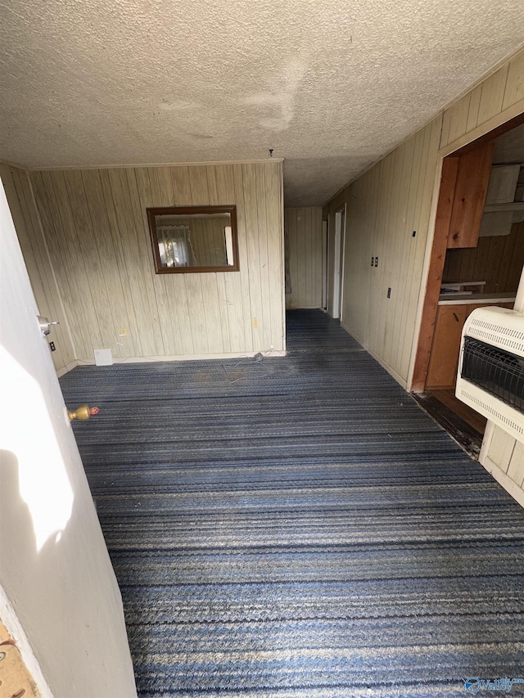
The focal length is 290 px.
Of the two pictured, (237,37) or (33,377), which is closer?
(33,377)

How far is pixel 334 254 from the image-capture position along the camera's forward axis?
5.66 meters

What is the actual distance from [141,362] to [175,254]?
1.52 metres

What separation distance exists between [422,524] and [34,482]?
1.69 metres

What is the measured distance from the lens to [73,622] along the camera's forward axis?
57 cm

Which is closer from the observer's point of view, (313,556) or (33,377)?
(33,377)

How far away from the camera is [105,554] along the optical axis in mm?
884

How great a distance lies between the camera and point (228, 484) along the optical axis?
1.77 meters

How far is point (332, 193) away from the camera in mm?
5082

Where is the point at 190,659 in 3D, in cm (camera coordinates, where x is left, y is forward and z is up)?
(25, 101, -110)

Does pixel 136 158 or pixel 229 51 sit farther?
pixel 136 158

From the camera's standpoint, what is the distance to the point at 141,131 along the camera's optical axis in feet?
7.78

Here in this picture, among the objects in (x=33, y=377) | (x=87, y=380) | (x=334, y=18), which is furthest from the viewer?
(x=87, y=380)

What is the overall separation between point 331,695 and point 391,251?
3.30 meters

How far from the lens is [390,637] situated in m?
1.04

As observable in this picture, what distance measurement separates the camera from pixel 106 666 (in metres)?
0.69

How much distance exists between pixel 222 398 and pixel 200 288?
1546mm

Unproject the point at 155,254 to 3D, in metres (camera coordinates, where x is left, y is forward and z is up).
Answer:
(1.31, 3.54, 1.16)

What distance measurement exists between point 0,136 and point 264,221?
2442 millimetres

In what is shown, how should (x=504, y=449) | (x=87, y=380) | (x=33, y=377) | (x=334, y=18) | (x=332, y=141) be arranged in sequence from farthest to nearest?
(x=87, y=380) → (x=332, y=141) → (x=504, y=449) → (x=334, y=18) → (x=33, y=377)

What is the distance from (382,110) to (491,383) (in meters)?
2.07

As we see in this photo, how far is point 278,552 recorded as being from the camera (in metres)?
1.35

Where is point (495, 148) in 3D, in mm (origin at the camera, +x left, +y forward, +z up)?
(-2330, 2863, 1999)
